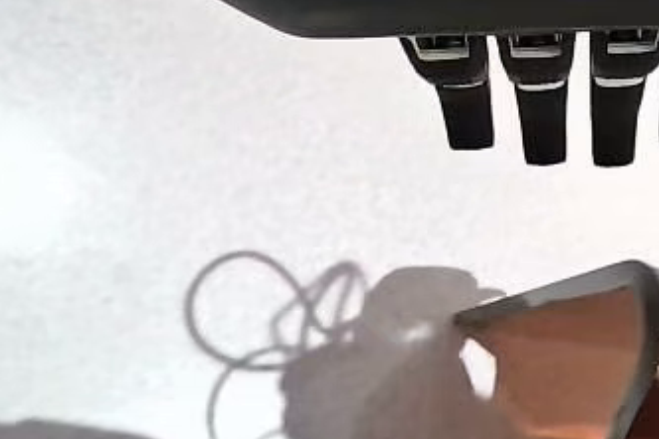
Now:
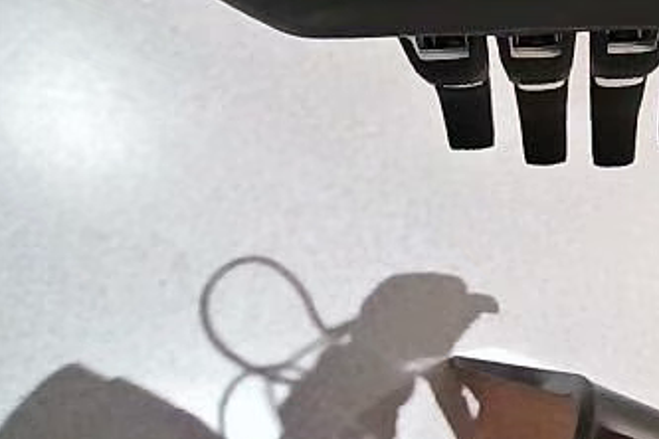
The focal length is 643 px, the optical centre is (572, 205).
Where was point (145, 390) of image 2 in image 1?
[117, 422]
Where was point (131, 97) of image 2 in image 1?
[20, 102]
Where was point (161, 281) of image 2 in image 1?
[106, 300]
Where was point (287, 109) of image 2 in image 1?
[207, 85]
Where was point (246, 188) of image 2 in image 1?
[180, 180]
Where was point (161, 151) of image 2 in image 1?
[70, 155]
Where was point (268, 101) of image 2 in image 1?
[182, 80]
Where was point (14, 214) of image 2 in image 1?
out of view
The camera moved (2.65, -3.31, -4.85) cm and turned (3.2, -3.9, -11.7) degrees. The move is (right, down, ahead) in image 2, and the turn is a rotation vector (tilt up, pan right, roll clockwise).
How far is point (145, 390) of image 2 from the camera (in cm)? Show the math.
Match in image 1: (117, 422)
Lens distortion: small
Corrected for the turn = (117, 422) rotated by (-3.2, 3.9, 11.7) degrees = (137, 361)
Shift in y = 361 − 390 = -29 px
Pixels from centre = 361 − 205 = 156 px
Depth = (focal length × move down − pixels from centre × move ahead) / shift = (643 × (-3.31) − 156 × (-4.85)) / (-29) = (-2128.33 − (-756.6)) / (-29) = -1371.73 / (-29) = 47.3 cm
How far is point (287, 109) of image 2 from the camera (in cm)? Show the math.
Match in image 1: (207, 85)
Lens distortion: small
Corrected for the turn = (207, 85) rotated by (-3.2, 3.9, 11.7) degrees = (293, 61)
Shift in y = 61 − 109 = -48 px
Pixels from centre = 61 − 205 = -144 px
Depth = (focal length × move down − pixels from centre × move ahead) / shift = (643 × (-3.31) − (-144) × (-4.85)) / (-48) = (-2128.33 − 698.4) / (-48) = -2826.73 / (-48) = 58.9 cm
